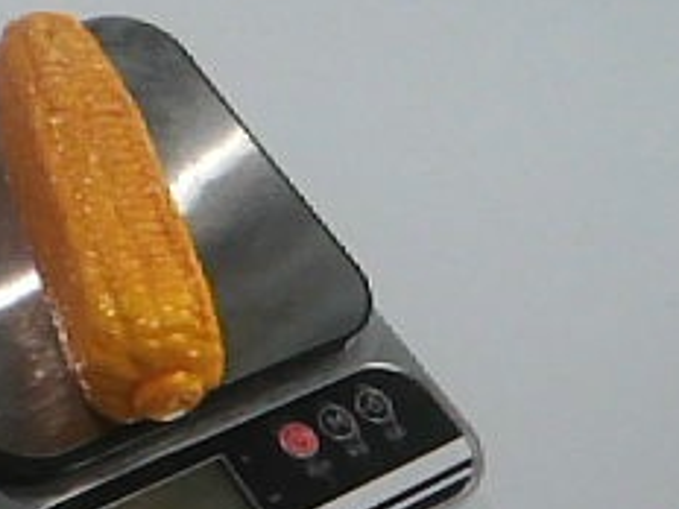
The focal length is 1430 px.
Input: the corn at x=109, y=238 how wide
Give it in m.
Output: 0.040
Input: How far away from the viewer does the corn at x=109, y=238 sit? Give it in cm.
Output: 36.8
